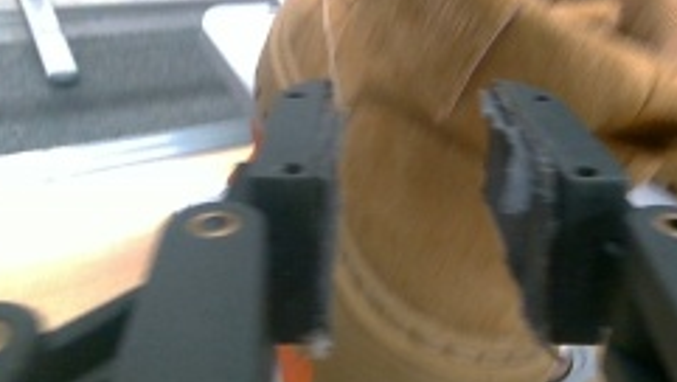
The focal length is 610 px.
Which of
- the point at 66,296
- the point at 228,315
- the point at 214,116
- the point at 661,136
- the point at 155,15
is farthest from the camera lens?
the point at 155,15

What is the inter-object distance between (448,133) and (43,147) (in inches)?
51.90

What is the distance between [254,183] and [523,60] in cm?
7.6

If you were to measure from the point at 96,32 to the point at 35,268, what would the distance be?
1.375 m

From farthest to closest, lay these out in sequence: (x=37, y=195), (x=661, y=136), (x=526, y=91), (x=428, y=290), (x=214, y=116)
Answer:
(x=214, y=116) → (x=37, y=195) → (x=428, y=290) → (x=661, y=136) → (x=526, y=91)

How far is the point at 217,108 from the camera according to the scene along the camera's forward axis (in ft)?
5.085

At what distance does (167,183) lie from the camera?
18.98 inches

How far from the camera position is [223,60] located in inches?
13.11

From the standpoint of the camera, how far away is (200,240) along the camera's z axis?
74mm

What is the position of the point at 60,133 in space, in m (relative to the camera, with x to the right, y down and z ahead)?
(-0.598, -0.126, 1.342)

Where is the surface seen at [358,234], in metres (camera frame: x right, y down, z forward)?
(0.006, 0.012, 0.178)

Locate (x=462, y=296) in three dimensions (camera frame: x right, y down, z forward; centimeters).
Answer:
(3.4, 2.9, 16.9)

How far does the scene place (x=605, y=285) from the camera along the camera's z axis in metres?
0.082

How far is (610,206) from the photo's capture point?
3.08 inches

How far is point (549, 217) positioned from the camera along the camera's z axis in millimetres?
81

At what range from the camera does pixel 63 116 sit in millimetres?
1380

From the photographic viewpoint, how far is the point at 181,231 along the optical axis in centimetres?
7.6

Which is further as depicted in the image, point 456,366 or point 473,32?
point 456,366

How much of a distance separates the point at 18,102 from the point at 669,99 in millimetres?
1474

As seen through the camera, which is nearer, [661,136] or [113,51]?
[661,136]

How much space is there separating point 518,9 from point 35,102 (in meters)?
1.448

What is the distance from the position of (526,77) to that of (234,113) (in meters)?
1.462

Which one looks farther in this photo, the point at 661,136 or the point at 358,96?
the point at 358,96
